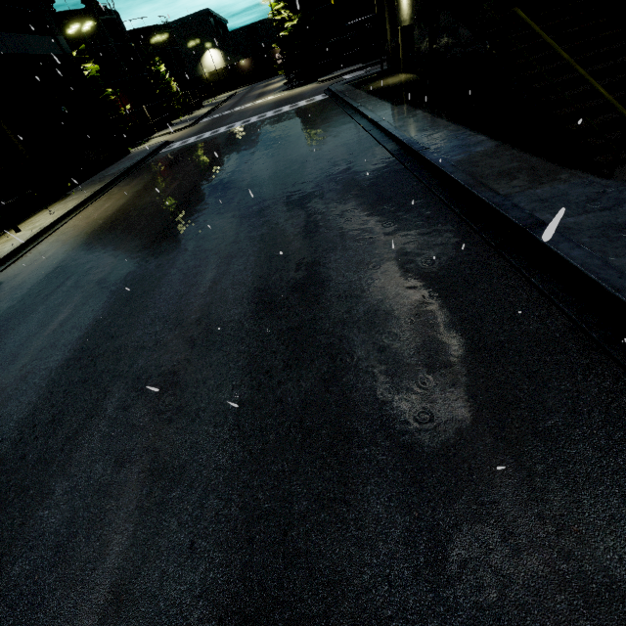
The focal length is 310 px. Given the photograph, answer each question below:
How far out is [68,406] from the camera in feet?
16.1

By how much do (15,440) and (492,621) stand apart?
20.3 feet

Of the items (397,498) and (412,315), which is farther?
(412,315)

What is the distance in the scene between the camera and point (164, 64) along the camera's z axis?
172 feet

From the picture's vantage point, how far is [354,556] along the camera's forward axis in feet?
8.43

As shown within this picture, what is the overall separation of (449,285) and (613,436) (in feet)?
8.35

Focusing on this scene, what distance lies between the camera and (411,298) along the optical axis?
185 inches

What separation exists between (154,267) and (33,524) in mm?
5930

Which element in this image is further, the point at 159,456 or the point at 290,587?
the point at 159,456

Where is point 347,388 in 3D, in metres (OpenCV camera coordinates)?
(0.42, 0.92, 3.80)

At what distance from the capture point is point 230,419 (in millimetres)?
3920

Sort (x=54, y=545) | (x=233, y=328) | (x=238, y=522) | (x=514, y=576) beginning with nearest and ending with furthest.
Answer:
1. (x=514, y=576)
2. (x=238, y=522)
3. (x=54, y=545)
4. (x=233, y=328)

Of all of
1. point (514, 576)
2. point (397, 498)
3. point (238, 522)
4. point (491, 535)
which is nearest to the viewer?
point (514, 576)

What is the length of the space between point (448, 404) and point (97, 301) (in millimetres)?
7932

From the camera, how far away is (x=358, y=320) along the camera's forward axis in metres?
4.64

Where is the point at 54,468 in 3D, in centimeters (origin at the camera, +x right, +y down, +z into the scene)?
(-337, 202, 407)

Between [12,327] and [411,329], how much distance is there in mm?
9401

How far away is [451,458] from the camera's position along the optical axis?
2.92 metres

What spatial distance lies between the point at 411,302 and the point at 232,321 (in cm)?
300

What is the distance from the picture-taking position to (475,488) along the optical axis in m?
2.70

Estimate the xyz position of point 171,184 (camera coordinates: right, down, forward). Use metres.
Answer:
(-6.92, -6.30, 15.32)

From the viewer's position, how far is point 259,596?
254cm

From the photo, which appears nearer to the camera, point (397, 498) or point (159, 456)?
point (397, 498)
